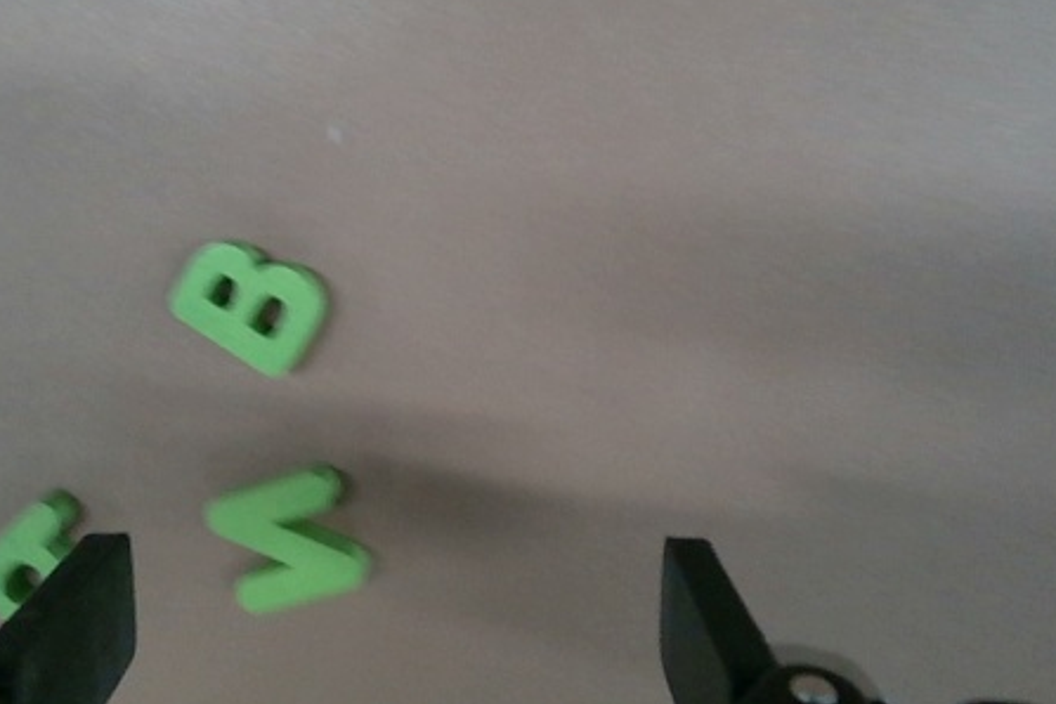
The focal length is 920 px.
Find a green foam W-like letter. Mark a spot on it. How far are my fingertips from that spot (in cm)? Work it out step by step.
Where the fingertips would meet: at (396, 590), depth ≈ 16.4 cm
Green foam W-like letter: at (287, 539), depth ≈ 21.7 cm
Forward = object depth - fingertip depth = 21.7 - 16.4 = 5.3 cm
Right of the fingertips ≈ -2.9 cm
Down from the fingertips ≈ 0.8 cm
Distance = √(forward² + right² + down²) = √(5.3² + (-2.9)² + 0.8²) = 6.1 cm
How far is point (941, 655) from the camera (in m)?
0.21
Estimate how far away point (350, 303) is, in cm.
21.6
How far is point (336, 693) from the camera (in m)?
0.23
